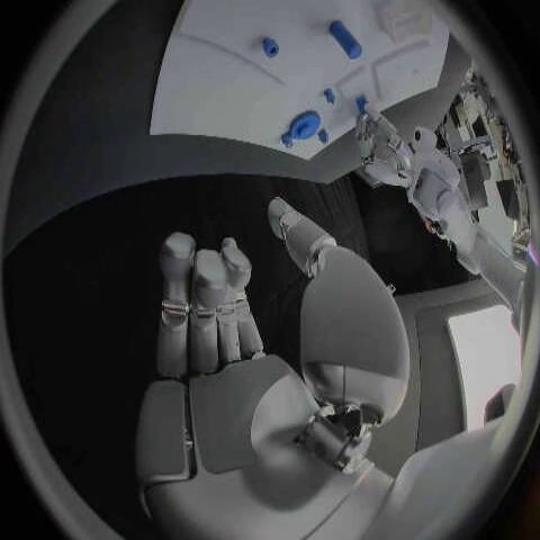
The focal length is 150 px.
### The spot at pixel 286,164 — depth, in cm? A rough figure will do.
roughly 39 cm

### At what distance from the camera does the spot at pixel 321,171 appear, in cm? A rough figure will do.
roughly 54 cm

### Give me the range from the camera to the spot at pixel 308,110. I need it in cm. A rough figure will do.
roughly 20 cm

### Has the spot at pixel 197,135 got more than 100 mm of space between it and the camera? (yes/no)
yes

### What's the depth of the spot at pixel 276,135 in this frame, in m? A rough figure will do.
roughly 0.25 m

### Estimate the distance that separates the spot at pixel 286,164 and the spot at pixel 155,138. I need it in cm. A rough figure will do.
roughly 34 cm

